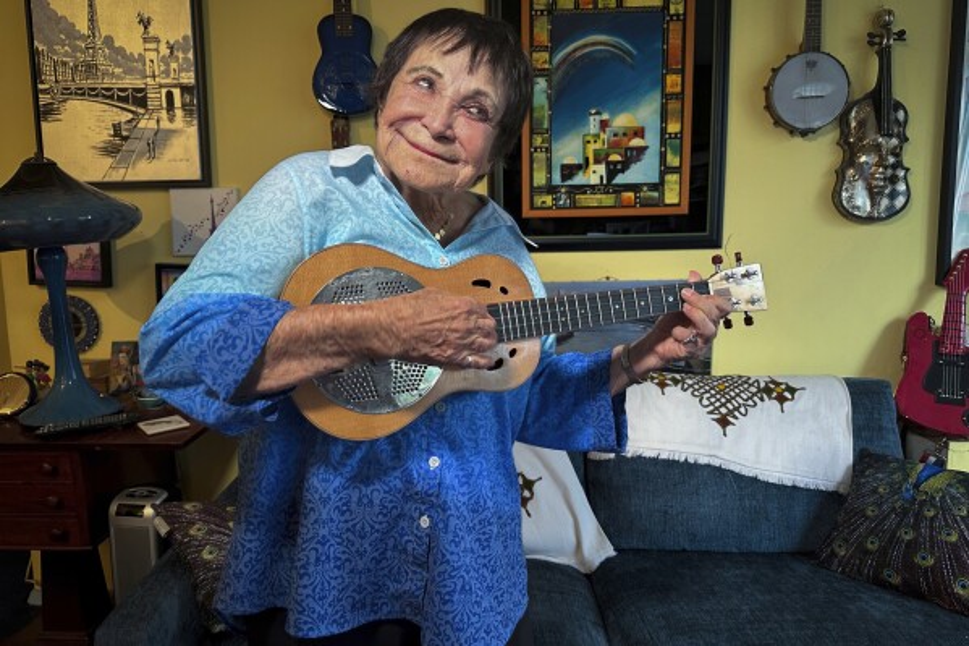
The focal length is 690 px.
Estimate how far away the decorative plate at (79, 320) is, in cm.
241.6
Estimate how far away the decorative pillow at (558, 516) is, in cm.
196.0
